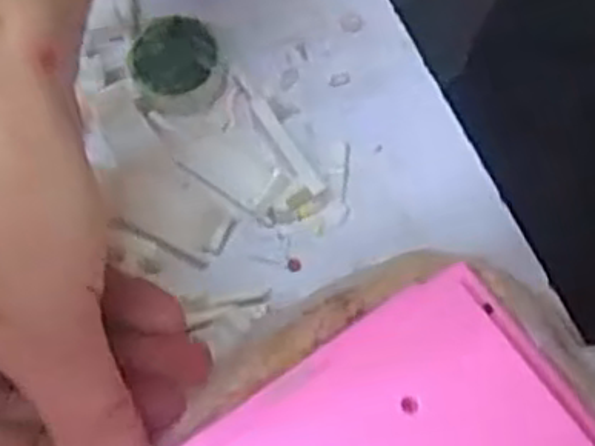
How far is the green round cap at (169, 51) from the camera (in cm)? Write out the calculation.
Opposite edges: (128, 56), (220, 56)
Actual span ≈ 3.3 cm
Apparent span = 220 - 128 = 92 px
Focal length ≈ 980 px
Depth = focal length * actual span / apparent span = 980 * 3.3 / 92 = 35.2 cm
